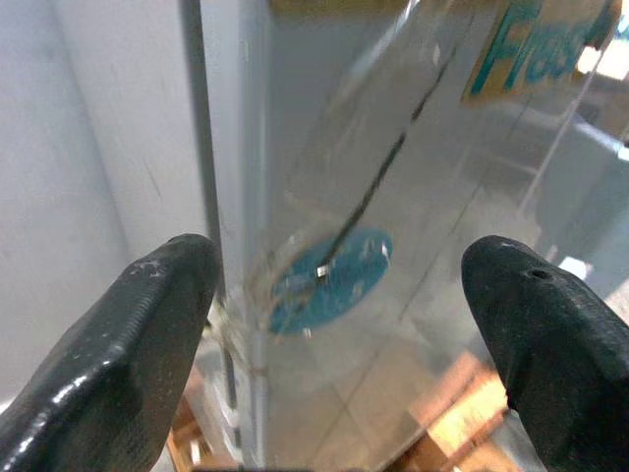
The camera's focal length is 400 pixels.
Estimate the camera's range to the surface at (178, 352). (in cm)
7 centimeters.
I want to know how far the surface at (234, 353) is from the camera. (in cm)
22 centimeters.
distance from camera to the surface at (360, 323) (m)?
0.24 meters.
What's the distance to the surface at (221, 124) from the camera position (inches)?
5 inches.
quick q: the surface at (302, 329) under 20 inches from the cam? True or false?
True.
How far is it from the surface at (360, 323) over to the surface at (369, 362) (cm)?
7 centimeters.
